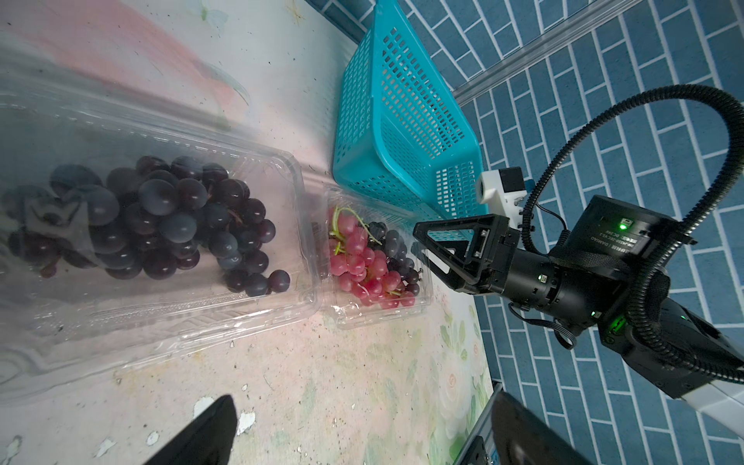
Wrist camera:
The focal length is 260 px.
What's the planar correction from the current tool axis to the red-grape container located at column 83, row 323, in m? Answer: You'd move 0.172 metres to the left and 0.022 metres down.
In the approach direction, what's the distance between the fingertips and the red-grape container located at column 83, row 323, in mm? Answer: That'd be 60 millimetres.
